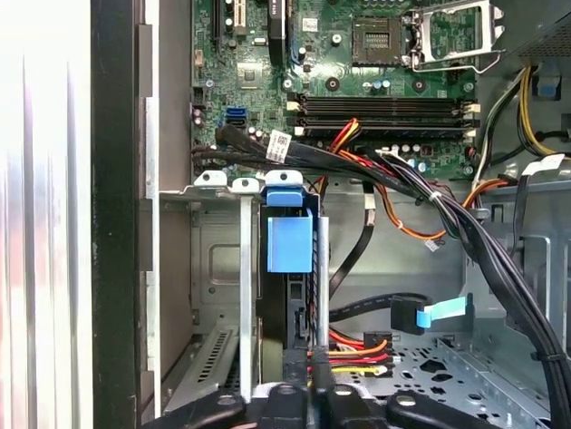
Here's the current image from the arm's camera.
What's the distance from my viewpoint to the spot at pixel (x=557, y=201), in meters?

0.218 m

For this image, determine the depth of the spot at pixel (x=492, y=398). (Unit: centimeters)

22.5 cm

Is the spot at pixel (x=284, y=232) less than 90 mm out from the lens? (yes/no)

No

